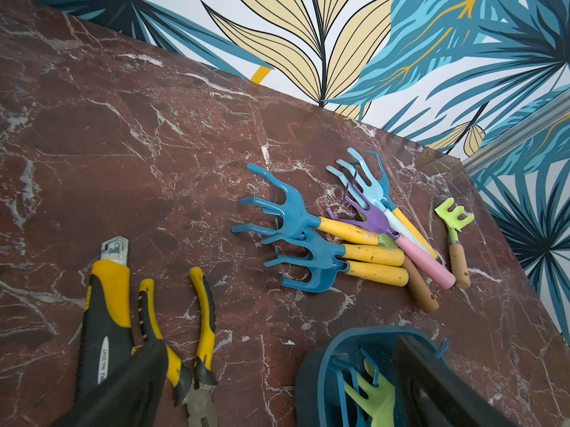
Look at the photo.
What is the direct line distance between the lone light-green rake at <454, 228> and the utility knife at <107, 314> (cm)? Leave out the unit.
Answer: 59.7
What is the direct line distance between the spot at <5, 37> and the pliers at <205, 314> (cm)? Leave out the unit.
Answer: 37.5
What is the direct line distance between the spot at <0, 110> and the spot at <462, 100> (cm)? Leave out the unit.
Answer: 77.3
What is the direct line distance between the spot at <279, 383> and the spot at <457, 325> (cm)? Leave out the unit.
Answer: 32.1
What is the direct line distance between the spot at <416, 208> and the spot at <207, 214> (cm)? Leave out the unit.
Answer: 41.7
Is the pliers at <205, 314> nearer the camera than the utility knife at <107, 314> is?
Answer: No
